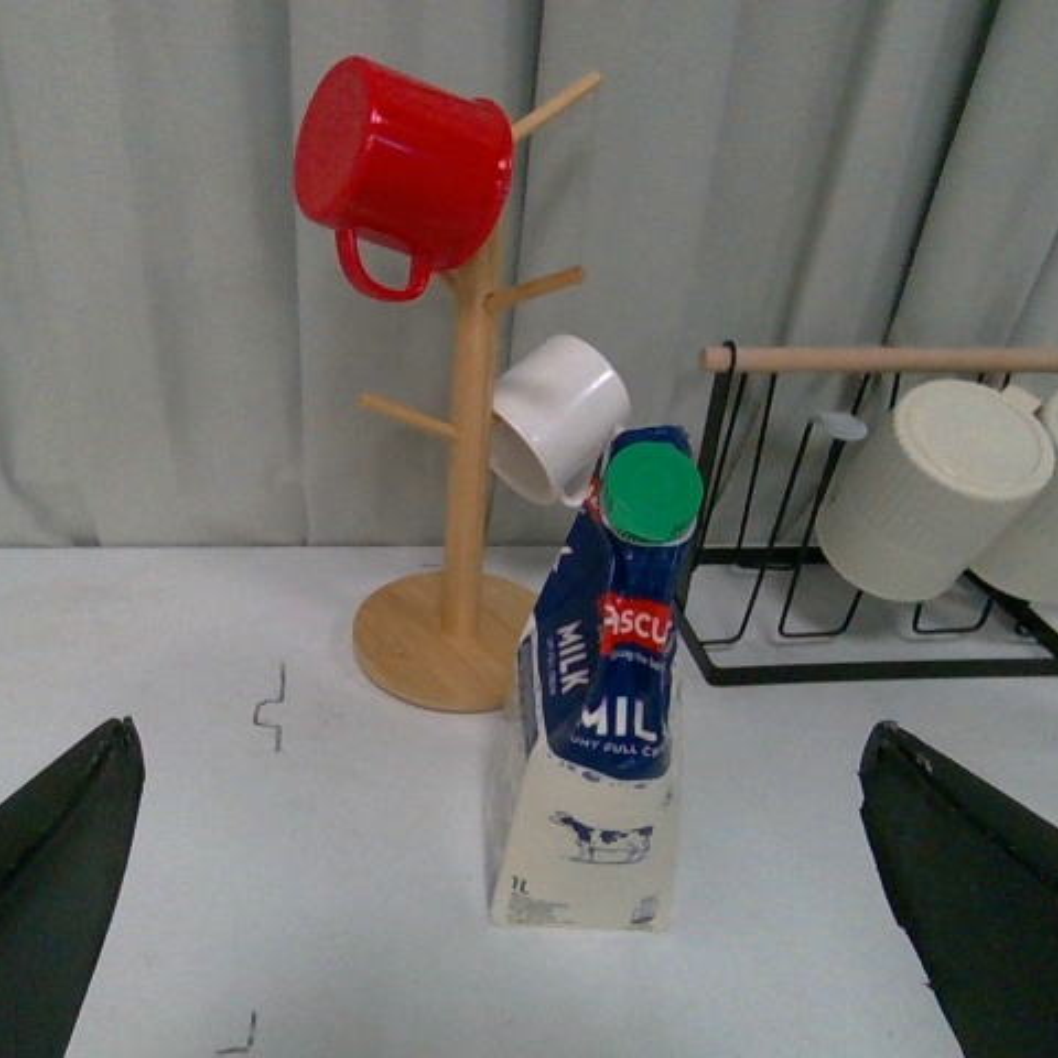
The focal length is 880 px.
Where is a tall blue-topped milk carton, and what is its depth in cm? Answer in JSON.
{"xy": [585, 770], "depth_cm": 29.3}
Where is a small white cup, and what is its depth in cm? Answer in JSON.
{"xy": [560, 402], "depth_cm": 45.0}
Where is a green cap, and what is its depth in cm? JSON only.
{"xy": [653, 486], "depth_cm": 26.7}
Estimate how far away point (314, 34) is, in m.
0.418
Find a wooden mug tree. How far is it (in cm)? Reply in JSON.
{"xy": [437, 633], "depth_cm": 51.6}
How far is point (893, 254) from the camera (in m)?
0.515
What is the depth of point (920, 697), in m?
0.499
